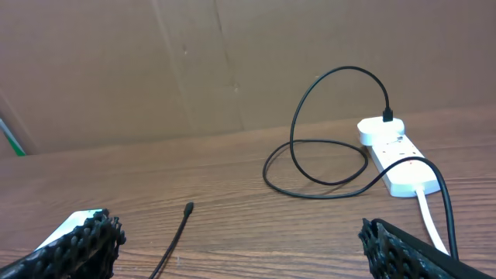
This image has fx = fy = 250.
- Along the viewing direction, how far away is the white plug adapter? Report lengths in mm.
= 400
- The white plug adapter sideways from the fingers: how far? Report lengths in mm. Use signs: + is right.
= 229
